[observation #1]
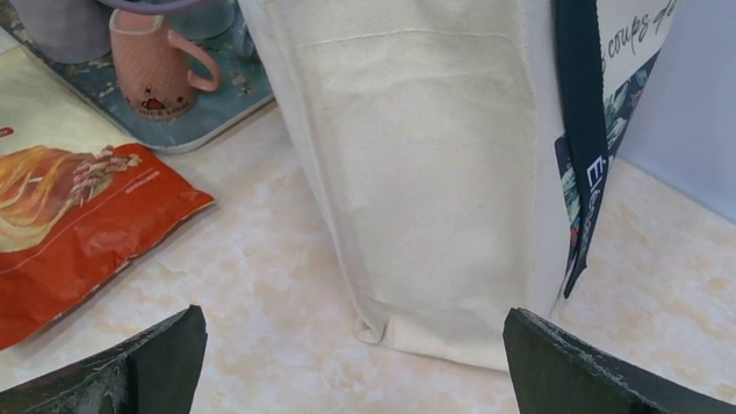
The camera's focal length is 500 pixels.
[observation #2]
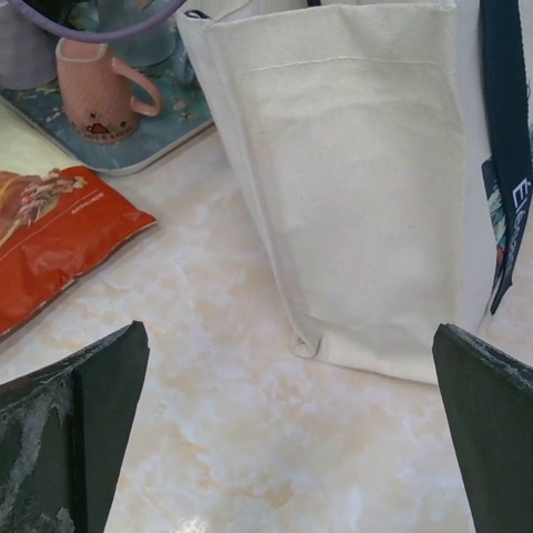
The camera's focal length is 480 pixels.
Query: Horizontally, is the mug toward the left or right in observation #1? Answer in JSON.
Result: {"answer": "left"}
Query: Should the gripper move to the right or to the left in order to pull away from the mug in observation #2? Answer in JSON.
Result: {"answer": "right"}
